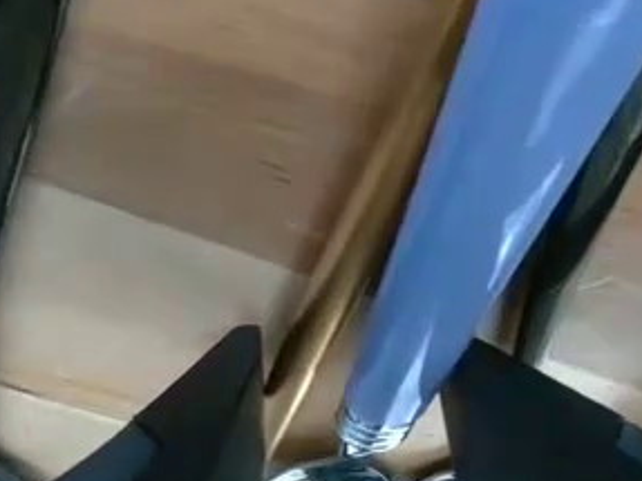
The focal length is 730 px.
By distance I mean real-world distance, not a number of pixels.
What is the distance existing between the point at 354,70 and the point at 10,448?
4.27 inches

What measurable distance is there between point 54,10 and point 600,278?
7.4 cm

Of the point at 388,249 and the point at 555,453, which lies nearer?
the point at 555,453

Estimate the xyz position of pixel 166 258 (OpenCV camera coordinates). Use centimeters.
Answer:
(-2.1, 0.2, 9.8)

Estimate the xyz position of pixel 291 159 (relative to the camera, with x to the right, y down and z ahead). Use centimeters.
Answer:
(-0.3, -0.9, 8.4)

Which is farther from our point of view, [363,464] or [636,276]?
[363,464]

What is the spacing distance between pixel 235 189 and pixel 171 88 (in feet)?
0.051

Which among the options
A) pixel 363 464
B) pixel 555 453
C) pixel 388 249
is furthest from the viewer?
pixel 363 464

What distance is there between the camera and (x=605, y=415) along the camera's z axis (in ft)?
0.254

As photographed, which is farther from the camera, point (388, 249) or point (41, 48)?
point (388, 249)

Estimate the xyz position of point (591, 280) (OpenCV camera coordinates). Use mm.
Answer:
(36, 5, 97)

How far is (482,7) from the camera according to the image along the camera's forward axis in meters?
0.067

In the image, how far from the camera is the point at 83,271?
0.101 m

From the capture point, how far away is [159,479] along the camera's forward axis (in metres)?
0.062

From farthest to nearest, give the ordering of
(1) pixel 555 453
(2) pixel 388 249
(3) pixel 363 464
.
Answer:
(3) pixel 363 464 → (2) pixel 388 249 → (1) pixel 555 453

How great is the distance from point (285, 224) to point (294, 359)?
27mm

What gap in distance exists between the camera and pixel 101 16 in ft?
0.236

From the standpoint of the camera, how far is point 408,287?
0.297 feet

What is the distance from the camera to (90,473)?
0.062 metres

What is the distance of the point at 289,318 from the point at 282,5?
50mm

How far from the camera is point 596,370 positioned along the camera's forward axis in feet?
0.366

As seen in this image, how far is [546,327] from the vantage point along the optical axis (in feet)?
0.343
